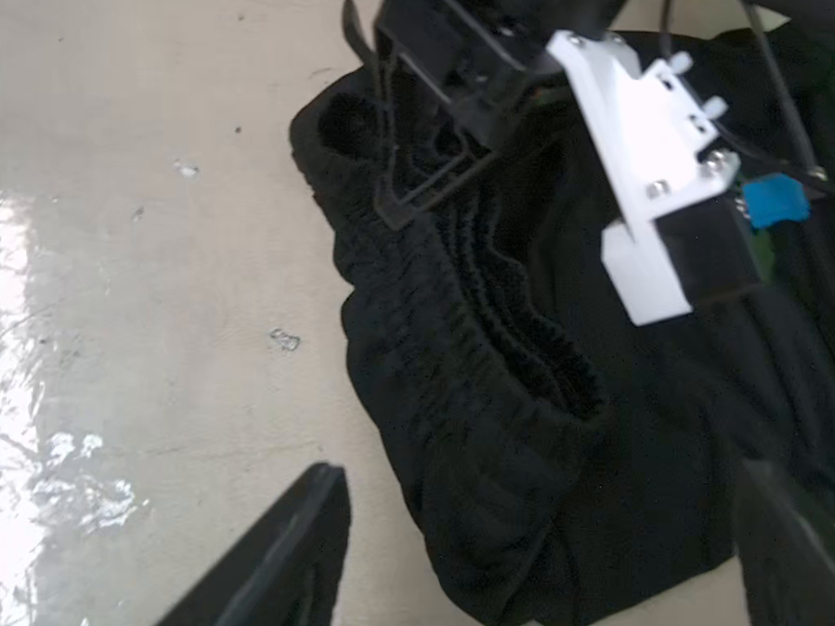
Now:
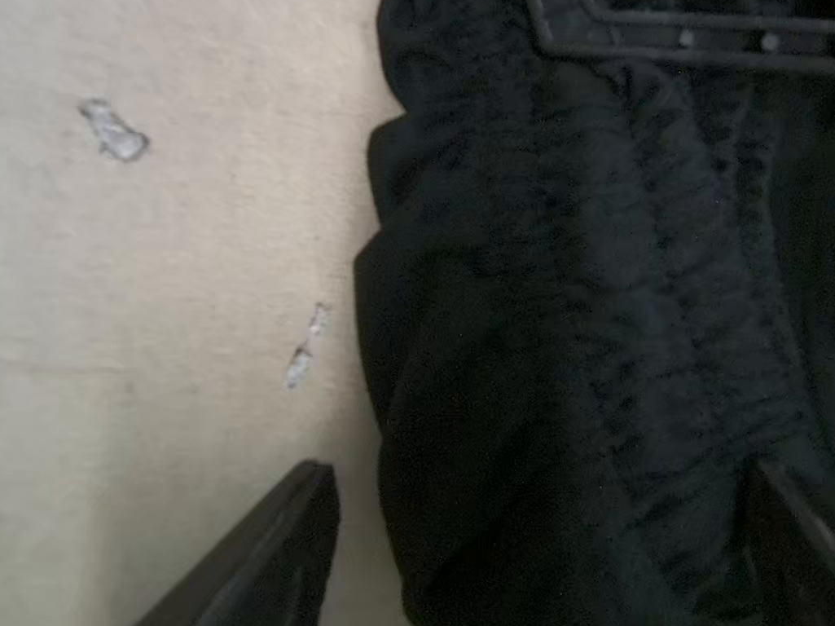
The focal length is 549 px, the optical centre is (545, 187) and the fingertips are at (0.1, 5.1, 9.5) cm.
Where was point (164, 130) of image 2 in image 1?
[304, 332]
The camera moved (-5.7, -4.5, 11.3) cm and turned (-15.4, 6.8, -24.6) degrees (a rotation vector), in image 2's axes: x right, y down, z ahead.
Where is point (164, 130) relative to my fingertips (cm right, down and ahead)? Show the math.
Match in image 1: (304, 332)
Lens distortion: small, but non-square pixels can throw off triangulation
Estimated depth ≈ 9.9 cm
Right of the camera = (x - centre x) * depth / focal length = (164 - 545) * 9.9 / 549 = -6.9 cm
Down from the camera = (y - centre y) * depth / focal length = (130 - 187) * 9.9 / 549 = -1.0 cm
From the fingertips = (right, down, depth) - fingertips = (-6.9, -1.0, 9.9) - (0.1, 5.1, 9.5) = (-7.0, -6.1, 0.4) cm
Between the fingers? no
